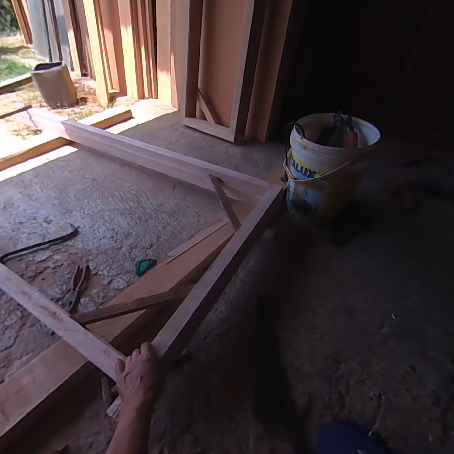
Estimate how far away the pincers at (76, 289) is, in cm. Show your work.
Endpoints: (84, 264), (71, 314)
True size ≈ 18.5 cm
Size in pixels = √((84 - 71)² + (314 - 264)²) = 52 px
Focal length ≈ 260 px
Distance = focal length × true size / size in pixels = 260 × 18.5 / 52 = 92.5 cm
